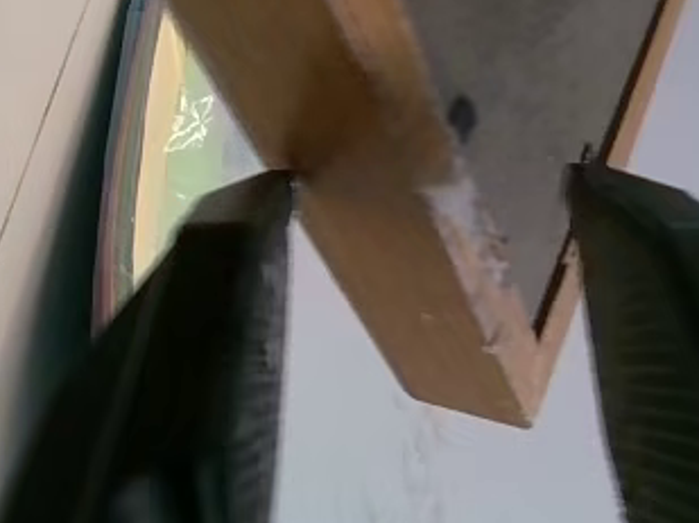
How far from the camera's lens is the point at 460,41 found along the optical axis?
0.110 metres

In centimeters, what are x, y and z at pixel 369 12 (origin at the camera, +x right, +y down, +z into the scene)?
(0.2, -2.5, 8.6)

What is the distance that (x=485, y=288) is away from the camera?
0.397 ft

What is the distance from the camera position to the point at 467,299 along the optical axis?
0.388ft

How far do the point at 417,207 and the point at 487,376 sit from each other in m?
0.041

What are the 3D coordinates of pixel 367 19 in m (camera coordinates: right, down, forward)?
(0.002, -0.024, 0.086)

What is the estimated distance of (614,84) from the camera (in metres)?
0.178

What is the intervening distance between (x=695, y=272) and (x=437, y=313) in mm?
53

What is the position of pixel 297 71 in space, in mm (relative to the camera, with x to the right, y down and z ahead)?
(-5, -20, 92)

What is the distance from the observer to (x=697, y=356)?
0.230 feet

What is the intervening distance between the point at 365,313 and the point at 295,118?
0.144ft

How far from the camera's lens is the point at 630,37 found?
0.186 meters

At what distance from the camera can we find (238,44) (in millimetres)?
93

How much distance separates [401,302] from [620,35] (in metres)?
0.090

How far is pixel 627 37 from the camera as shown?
0.184 metres

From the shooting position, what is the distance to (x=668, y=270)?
76mm
